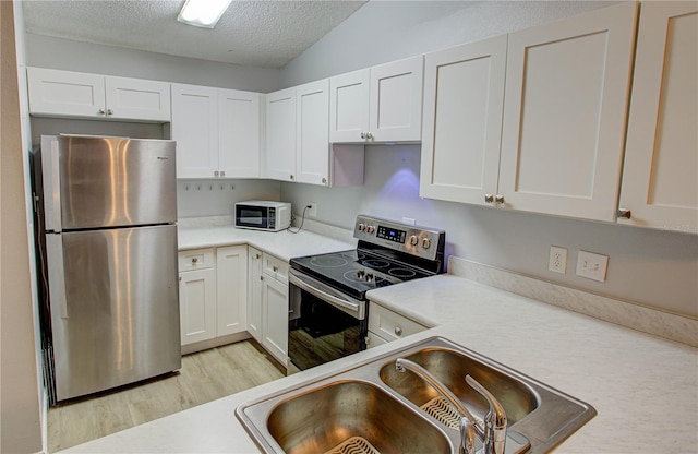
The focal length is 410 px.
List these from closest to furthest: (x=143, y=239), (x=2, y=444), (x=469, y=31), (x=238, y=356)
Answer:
(x=2, y=444)
(x=469, y=31)
(x=143, y=239)
(x=238, y=356)

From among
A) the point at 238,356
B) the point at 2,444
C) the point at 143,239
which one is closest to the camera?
the point at 2,444

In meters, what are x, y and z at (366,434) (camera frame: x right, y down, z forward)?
(0.05, 0.60, 1.18)

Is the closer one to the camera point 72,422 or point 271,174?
point 72,422

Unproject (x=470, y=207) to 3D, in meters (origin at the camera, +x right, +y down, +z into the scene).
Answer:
(0.67, -0.11, 2.28)

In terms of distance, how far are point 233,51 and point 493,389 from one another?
3295 mm

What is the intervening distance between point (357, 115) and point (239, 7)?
1.19 m

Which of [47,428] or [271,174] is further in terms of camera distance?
[271,174]

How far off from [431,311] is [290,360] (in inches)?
50.7

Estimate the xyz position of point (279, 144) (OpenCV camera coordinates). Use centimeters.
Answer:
(-57, -68, 342)

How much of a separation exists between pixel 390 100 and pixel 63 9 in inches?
86.8

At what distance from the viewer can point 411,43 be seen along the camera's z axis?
2564 mm

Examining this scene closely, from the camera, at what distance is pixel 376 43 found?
284 cm

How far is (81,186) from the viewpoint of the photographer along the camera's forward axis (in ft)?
7.97

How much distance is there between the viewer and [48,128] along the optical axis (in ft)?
9.84

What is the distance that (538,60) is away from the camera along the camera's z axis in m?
1.56

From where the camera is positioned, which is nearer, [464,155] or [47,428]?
[464,155]

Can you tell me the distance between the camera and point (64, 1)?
256cm

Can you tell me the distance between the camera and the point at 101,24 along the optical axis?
9.36ft

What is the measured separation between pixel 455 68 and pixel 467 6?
575mm

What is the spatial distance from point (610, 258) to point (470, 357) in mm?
829

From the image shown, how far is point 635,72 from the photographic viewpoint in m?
1.29

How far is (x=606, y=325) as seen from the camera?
1.68m
